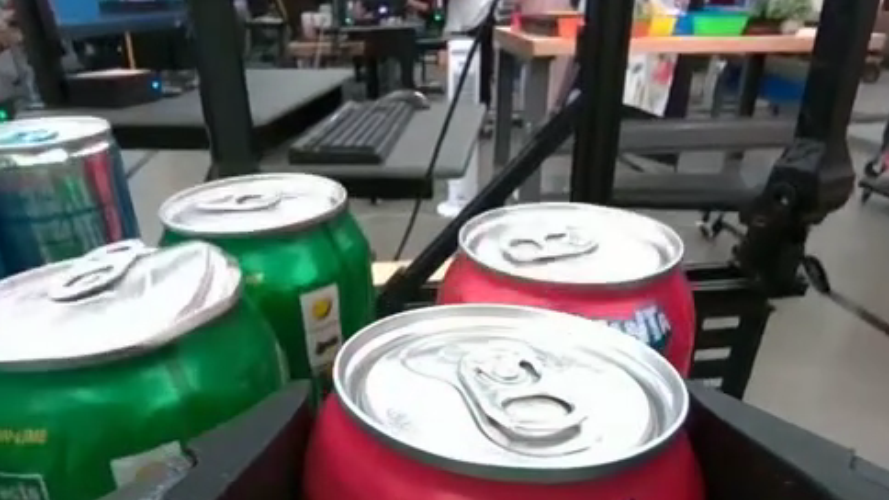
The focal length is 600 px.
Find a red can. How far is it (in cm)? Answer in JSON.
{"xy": [506, 488], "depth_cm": 7.1}
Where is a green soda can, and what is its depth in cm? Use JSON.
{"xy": [276, 219], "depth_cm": 16.3}
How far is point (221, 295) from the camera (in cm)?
12.0
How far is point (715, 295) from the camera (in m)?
0.689
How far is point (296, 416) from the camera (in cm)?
9.5
